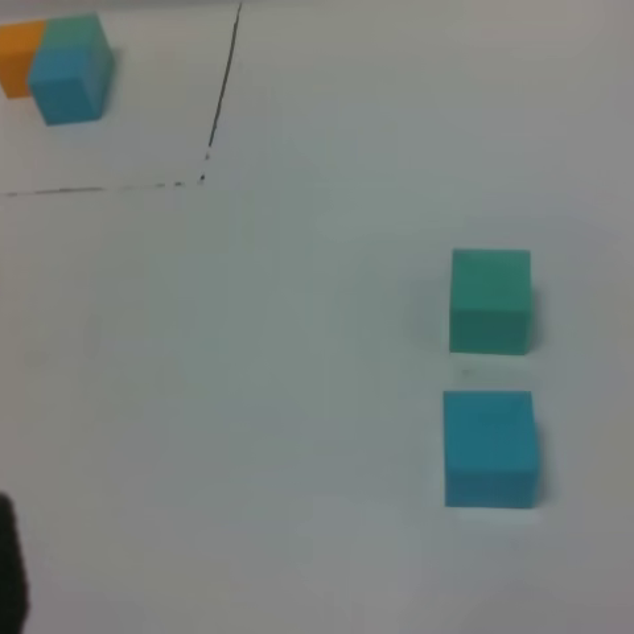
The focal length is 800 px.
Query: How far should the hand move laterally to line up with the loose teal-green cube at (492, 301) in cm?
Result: Right: 9.4 centimeters.
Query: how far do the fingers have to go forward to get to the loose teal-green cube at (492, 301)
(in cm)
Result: 27.2 centimeters.
